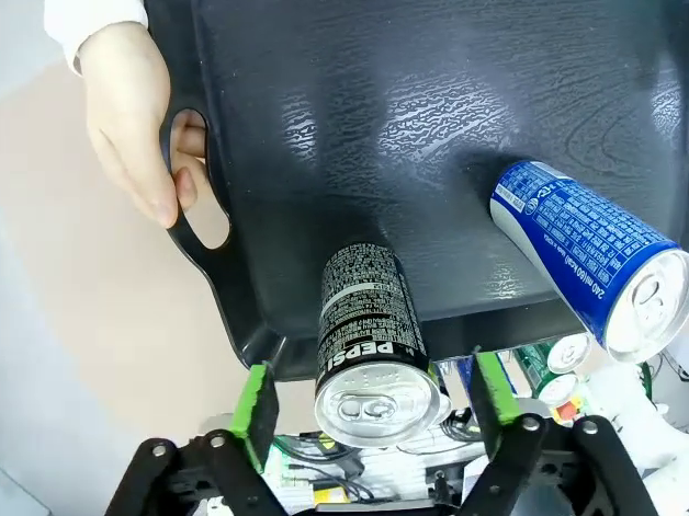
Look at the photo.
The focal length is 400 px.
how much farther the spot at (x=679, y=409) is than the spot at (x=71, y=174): 117.7cm
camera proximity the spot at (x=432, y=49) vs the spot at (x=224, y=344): The spot at (x=432, y=49)
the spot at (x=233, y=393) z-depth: 54.8cm
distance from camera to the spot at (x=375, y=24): 24.5cm
